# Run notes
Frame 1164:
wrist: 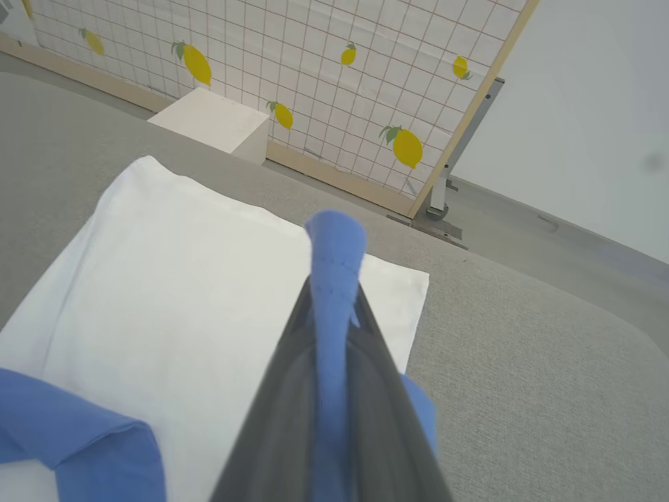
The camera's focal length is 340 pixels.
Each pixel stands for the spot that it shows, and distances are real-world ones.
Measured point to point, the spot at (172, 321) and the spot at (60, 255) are 122 millimetres apart.
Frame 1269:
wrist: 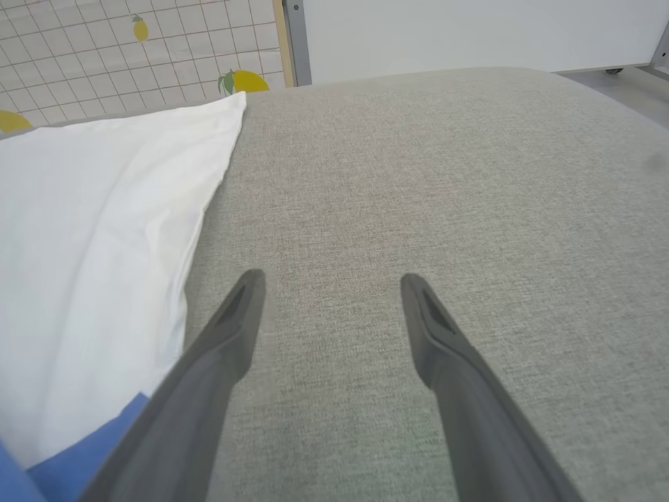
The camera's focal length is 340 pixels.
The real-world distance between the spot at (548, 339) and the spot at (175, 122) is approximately 303 millimetres.
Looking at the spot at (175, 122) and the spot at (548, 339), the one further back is the spot at (175, 122).
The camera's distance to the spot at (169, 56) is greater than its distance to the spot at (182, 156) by 503 millimetres.
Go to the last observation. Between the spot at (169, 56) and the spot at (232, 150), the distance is 678 millimetres.
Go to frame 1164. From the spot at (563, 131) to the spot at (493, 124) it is 167 millimetres.
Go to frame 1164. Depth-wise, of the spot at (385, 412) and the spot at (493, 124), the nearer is the spot at (385, 412).
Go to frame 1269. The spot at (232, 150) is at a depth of 246 millimetres.
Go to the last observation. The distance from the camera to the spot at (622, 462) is 108 millimetres.
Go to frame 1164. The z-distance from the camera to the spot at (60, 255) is 291 millimetres.
